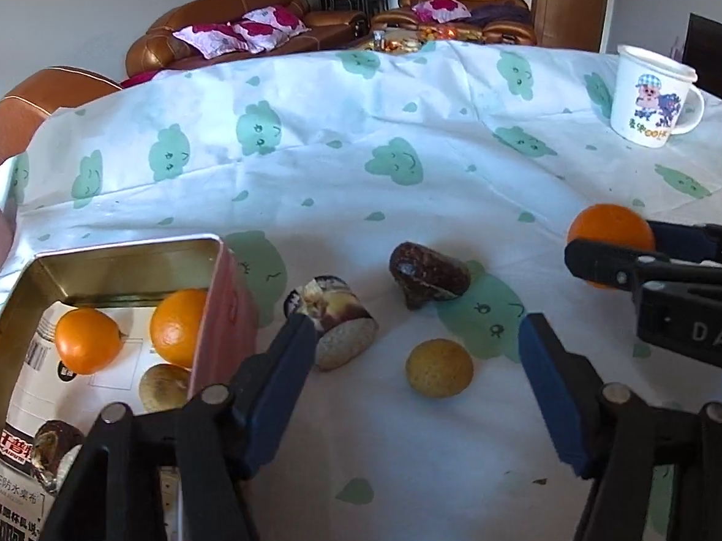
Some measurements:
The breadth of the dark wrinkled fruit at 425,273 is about 3.3 cm.
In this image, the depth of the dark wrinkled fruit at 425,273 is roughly 16.7 cm.
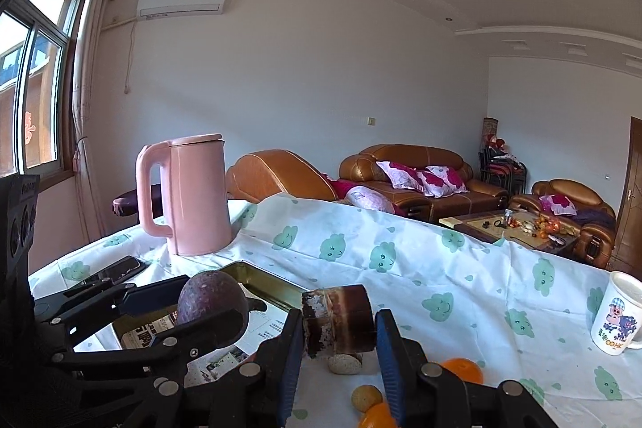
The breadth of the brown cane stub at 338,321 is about 3.0 cm.
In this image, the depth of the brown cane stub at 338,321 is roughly 11.1 cm.
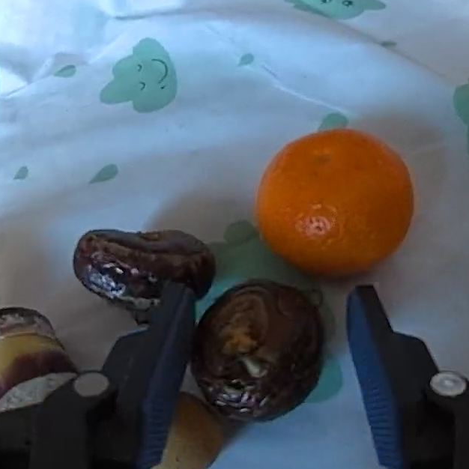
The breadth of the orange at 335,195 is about 4.7 cm.
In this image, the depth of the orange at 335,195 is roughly 12.6 cm.
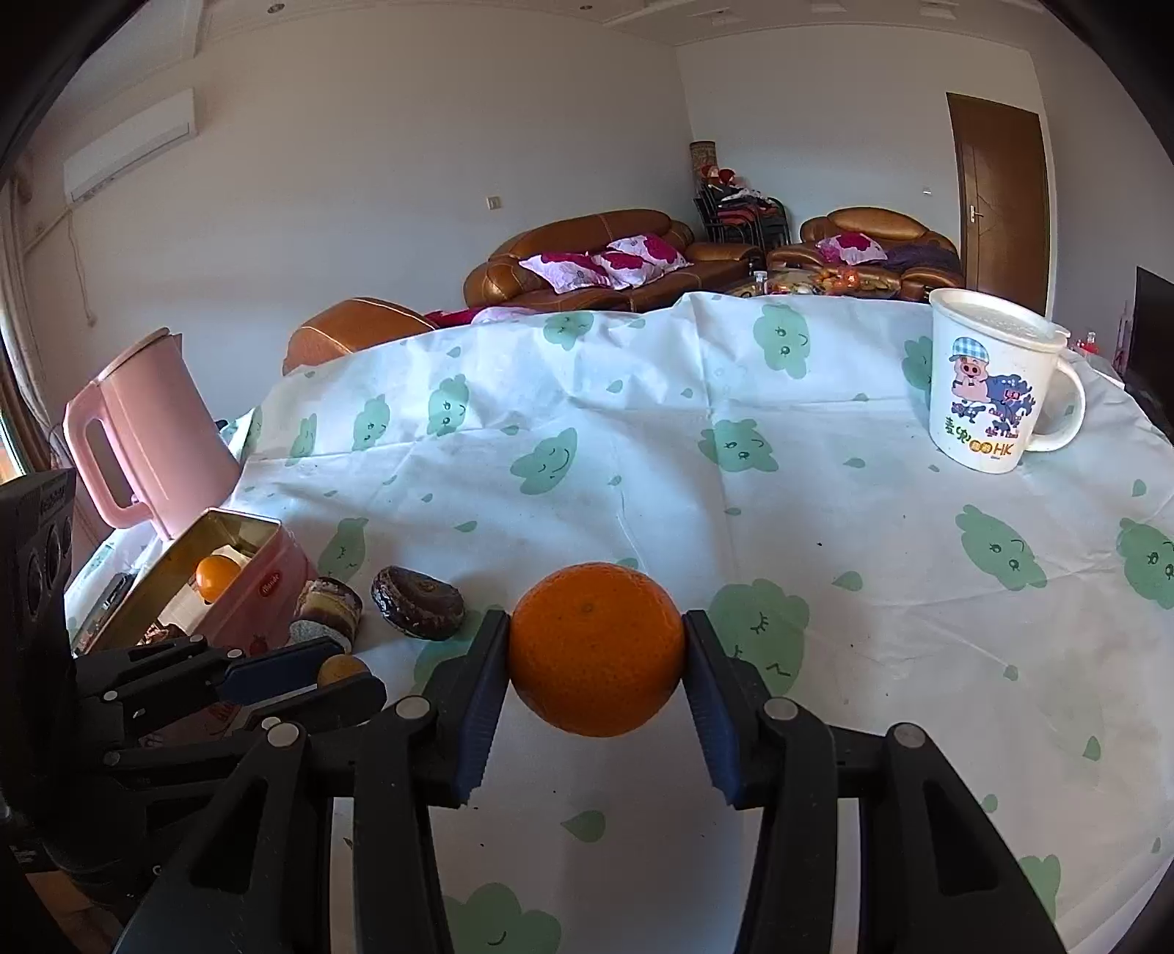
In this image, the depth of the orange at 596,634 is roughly 10.1 cm.
